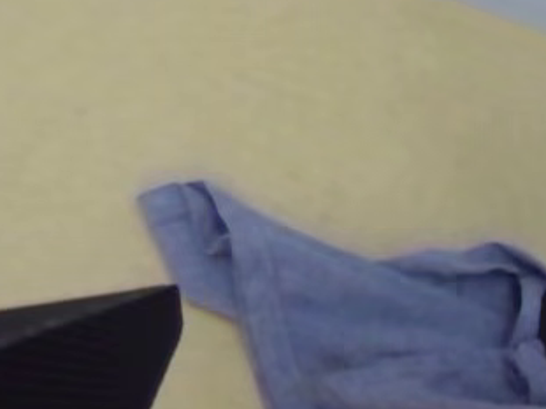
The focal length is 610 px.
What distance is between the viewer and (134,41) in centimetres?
40.2

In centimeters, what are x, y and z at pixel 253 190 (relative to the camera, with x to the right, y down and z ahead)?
(-1.2, -0.9, 37.2)

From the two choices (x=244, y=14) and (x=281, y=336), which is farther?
(x=244, y=14)

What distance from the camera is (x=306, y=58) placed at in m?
0.42

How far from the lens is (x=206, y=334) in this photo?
0.33m

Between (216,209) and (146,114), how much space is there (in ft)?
0.27

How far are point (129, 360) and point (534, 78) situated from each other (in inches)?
18.35

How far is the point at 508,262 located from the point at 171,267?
21.0cm

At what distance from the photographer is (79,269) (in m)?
0.33

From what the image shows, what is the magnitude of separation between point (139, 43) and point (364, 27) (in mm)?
173

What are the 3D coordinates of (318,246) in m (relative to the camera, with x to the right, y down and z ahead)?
(0.026, 0.025, 0.353)

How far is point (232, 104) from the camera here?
1.300ft

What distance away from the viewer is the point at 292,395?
31.6 centimetres

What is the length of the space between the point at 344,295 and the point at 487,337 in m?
0.09

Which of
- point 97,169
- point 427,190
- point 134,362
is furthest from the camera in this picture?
point 427,190

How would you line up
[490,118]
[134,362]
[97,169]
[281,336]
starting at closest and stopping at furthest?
[134,362]
[281,336]
[97,169]
[490,118]

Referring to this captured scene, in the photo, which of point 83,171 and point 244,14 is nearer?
point 83,171

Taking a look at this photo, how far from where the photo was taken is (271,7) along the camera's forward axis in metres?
0.44

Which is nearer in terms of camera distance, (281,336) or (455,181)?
(281,336)

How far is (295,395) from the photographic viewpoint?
316 mm

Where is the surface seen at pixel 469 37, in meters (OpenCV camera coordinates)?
(0.162, -0.139, 0.472)

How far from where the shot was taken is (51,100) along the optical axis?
0.37m

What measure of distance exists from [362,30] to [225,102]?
0.13 metres
